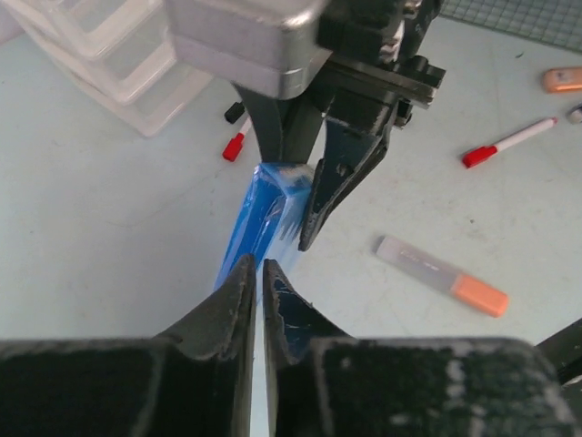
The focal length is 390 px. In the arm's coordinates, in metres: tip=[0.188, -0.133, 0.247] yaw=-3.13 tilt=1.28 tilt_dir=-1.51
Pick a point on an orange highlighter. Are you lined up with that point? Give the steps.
Orange highlighter: pixel (439, 275)
Going straight down, the gripper lands at: (299, 335)
Error right in the image ≈ 0.132 m
Error up in the image ≈ 0.047 m
Image right, in the arm's axes = (cos(yaw), sin(yaw)) = (cos(-3.13), sin(-3.13)) = (-1.000, -0.012)
Image up, in the arm's axes = (-sin(yaw), cos(yaw)) = (0.012, -1.000)
Move = error right × image right + error up × image up = 0.132 × (-1.000, -0.012) + 0.047 × (0.012, -1.000) = (-0.131, -0.049) m
Goal = tip + move = (0.188, -0.133) + (-0.131, -0.049) = (0.057, -0.182) m
Length of the move = √((-0.131)² + (-0.049)²) = 0.140 m
Lined up (within 0.02 m)? 0.140 ≥ 0.02, so no
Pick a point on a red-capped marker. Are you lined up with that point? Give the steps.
Red-capped marker: pixel (479, 154)
Going straight down, the gripper lands at: (299, 335)
Error right in the image ≈ 0.191 m
Error up in the image ≈ 0.171 m
Image right, in the arm's axes = (cos(yaw), sin(yaw)) = (cos(-3.13), sin(-3.13)) = (-1.000, -0.012)
Image up, in the arm's axes = (-sin(yaw), cos(yaw)) = (0.012, -1.000)
Move = error right × image right + error up × image up = 0.191 × (-1.000, -0.012) + 0.171 × (0.012, -1.000) = (-0.189, -0.173) m
Goal = tip + move = (0.188, -0.133) + (-0.189, -0.173) = (-0.001, -0.306) m
Length of the move = √((-0.189)² + (-0.173)²) = 0.256 m
Lined up (within 0.02 m)? 0.256 ≥ 0.02, so no
